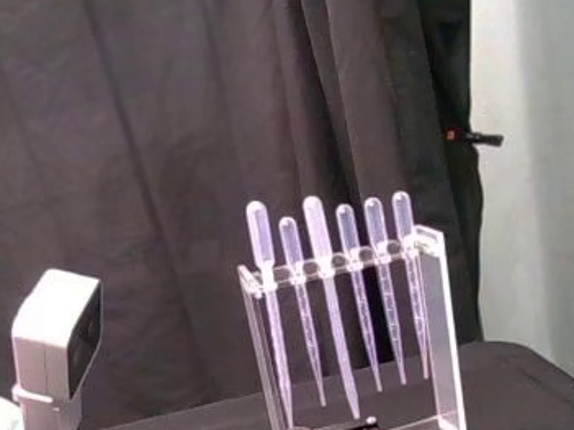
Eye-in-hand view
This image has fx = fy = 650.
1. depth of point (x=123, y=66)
About 111.0cm
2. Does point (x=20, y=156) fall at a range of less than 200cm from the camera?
Yes
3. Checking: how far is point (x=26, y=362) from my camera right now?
About 25.0cm
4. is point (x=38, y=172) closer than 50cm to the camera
No
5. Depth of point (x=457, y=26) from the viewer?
About 106.7cm
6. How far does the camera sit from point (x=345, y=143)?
About 94.9cm
